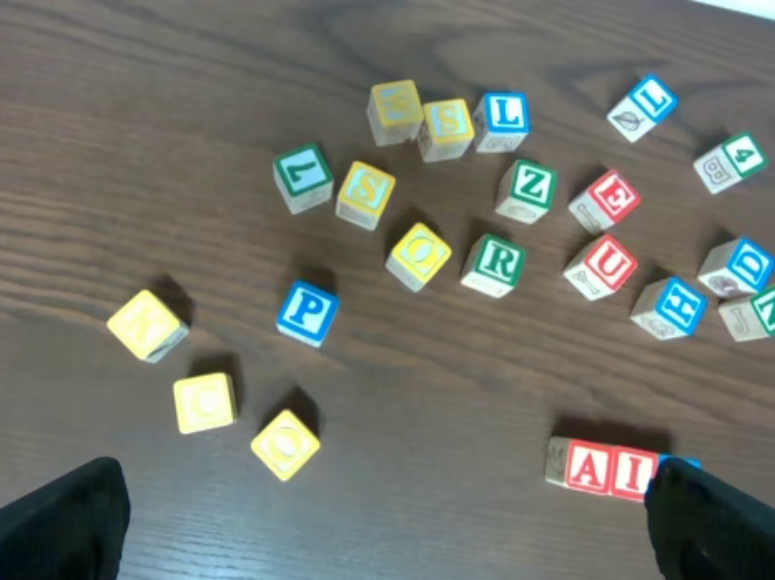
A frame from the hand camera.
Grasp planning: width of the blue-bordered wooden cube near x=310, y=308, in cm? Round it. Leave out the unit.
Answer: 3
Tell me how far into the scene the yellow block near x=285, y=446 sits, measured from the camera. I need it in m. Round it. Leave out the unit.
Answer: 0.31
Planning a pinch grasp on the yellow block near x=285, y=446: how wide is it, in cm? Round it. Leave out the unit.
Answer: 3
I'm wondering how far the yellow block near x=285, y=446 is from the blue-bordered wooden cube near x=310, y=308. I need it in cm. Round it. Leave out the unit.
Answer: 8
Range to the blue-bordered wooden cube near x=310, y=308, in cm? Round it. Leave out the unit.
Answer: 33
